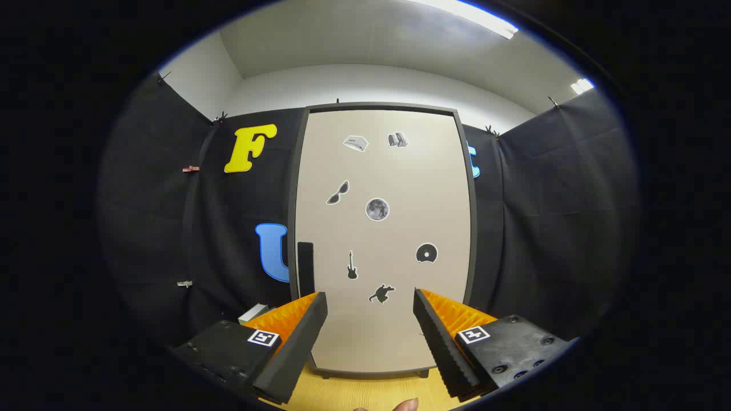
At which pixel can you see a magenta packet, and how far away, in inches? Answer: no magenta packet in this image
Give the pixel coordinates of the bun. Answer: not in this picture
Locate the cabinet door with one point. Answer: 382,239
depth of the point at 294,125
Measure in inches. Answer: 32.8
